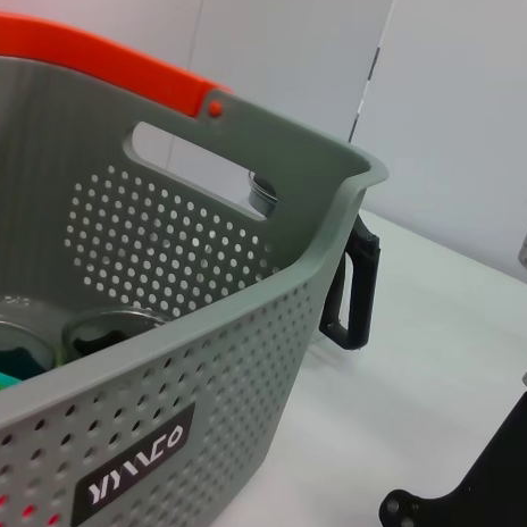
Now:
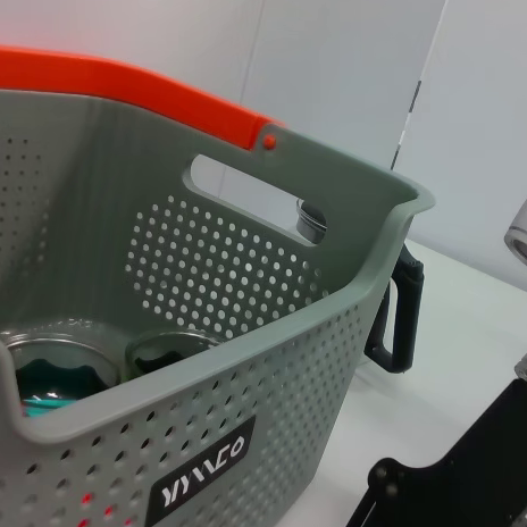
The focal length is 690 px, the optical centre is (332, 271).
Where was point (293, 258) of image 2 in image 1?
[242, 233]
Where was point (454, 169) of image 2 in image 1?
[413, 140]
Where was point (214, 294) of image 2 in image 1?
[159, 270]
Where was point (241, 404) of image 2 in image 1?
[177, 392]
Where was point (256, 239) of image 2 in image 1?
[203, 212]
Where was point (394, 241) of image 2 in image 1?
[345, 215]
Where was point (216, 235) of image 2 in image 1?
[160, 208]
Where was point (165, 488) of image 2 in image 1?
[92, 485]
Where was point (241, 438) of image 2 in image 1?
[179, 428]
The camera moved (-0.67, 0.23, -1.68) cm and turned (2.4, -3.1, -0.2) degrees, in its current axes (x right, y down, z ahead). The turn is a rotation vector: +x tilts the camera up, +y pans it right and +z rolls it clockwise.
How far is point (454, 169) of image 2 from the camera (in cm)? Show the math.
In image 1: (413, 140)
Lens distortion: small
Corrected for the turn = (413, 140) rotated by (-2.4, 3.1, 0.2) degrees = (451, 169)
Parallax in x = 451 - 454 = -3 px, too small to triangulate
Estimated depth ≈ 95.0 cm
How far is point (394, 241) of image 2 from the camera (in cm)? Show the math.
In image 1: (345, 215)
Lens distortion: small
Corrected for the turn = (345, 215) rotated by (-2.4, 3.1, 0.2) degrees = (382, 244)
Parallax in x = 382 - 394 = -12 px
Pixels from centre = 382 - 332 = 50 px
Depth = (focal length · move right - pixels from centre · move ahead) / parallax = (690 · (-0.67) - 50 · (-1.68)) / (-12) = (-462.3 - (-84)) / (-12) = -378.3 / (-12) = 31.5 cm
